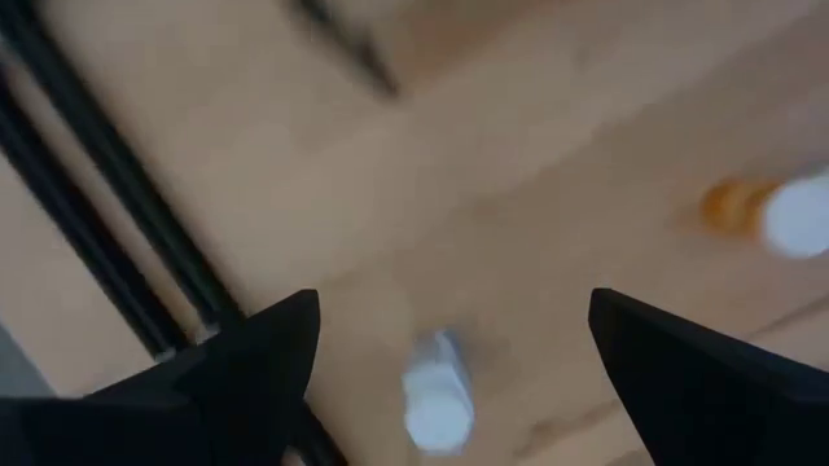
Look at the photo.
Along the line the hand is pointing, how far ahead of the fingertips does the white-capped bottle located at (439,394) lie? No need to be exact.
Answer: Around 4 inches.
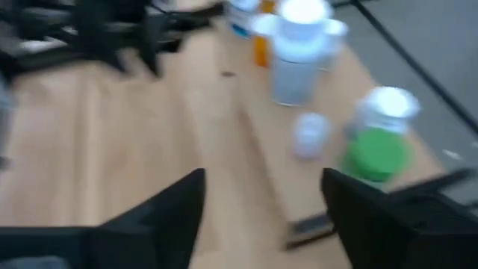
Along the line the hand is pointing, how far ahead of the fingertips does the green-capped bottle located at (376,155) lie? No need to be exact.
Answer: Around 4 inches.
